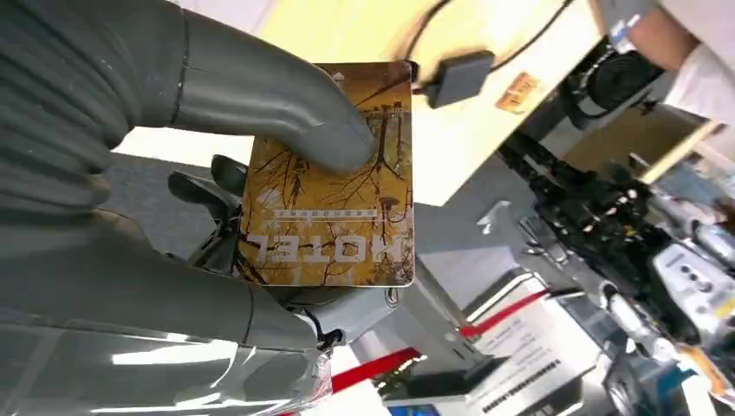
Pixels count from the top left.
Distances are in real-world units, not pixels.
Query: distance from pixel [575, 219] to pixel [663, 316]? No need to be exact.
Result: about 0.6m
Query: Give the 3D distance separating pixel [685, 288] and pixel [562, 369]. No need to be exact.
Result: about 6.2m
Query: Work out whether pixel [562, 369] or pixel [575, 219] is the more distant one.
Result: pixel [562, 369]
